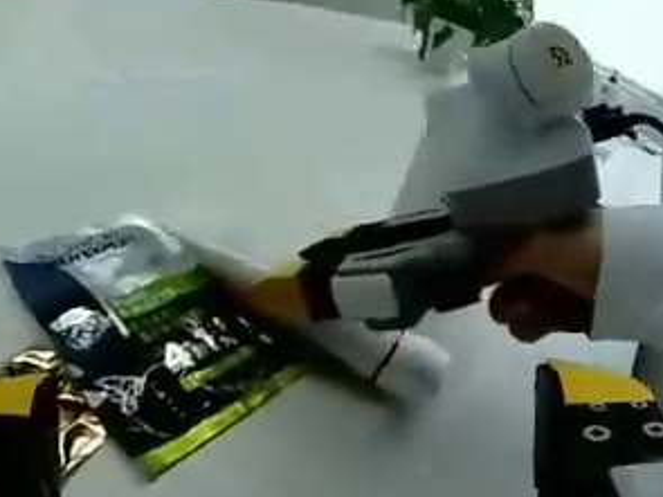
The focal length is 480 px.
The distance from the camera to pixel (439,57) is 41 inches.
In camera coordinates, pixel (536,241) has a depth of 7 inches.
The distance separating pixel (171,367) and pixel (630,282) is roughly 8 inches.
